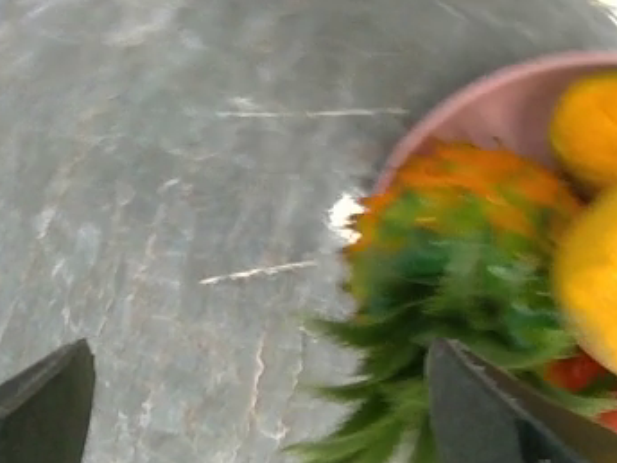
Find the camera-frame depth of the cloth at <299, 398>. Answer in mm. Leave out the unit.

no cloth in this image

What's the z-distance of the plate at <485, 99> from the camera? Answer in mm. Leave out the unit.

318

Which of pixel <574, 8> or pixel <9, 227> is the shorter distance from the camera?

pixel <574, 8>

